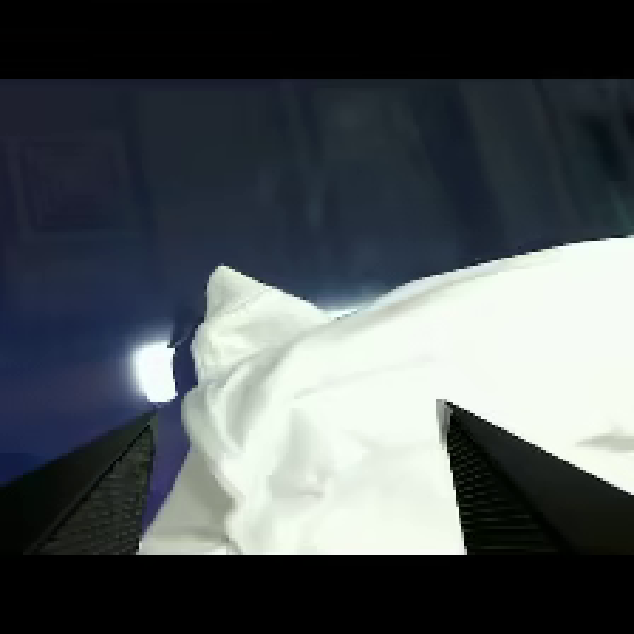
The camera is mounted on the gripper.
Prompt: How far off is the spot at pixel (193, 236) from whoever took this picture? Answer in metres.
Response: 0.299

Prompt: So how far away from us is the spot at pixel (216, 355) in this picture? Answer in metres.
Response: 0.286

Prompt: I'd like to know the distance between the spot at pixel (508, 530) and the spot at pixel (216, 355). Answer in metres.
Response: 0.204

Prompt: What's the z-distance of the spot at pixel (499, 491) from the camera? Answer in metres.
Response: 0.095

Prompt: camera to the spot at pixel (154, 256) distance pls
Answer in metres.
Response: 0.291

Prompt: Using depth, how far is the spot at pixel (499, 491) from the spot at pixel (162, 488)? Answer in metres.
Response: 0.200

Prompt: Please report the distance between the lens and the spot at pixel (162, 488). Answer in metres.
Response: 0.273

